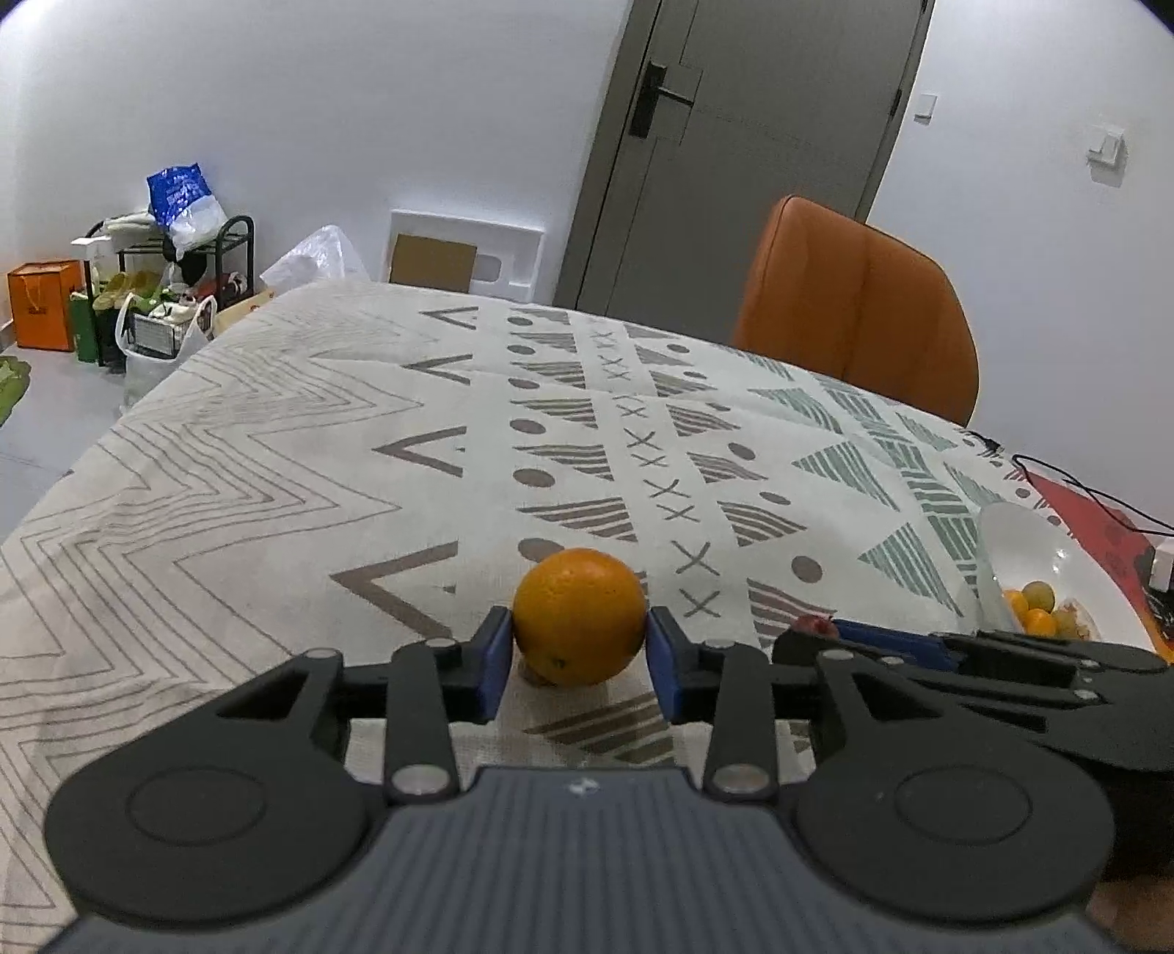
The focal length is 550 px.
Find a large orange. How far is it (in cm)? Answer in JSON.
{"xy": [580, 617], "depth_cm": 14.0}
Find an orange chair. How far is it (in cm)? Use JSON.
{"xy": [859, 301], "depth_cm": 70.7}
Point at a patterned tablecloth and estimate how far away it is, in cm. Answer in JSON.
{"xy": [294, 456], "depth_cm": 22.2}
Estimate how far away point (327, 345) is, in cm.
30.8
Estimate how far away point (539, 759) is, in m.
0.150
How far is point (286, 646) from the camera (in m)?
0.150
